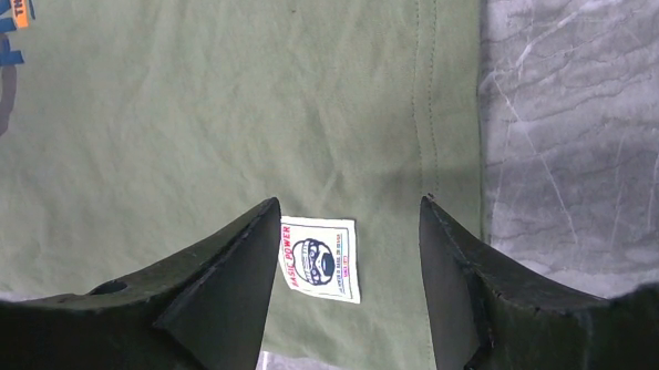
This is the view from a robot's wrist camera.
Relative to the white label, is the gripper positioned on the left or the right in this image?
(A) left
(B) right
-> (B) right
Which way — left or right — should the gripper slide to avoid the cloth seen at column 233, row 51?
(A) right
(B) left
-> (A) right
